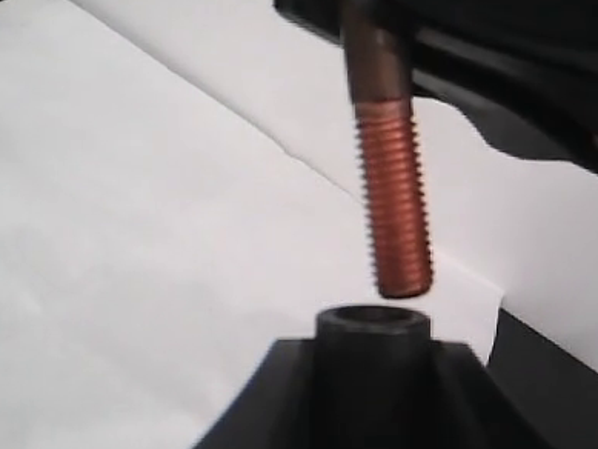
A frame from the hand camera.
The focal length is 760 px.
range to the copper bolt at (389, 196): 10 cm
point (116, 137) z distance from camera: 65 cm
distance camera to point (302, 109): 74 cm
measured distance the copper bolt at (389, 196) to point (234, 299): 47 cm
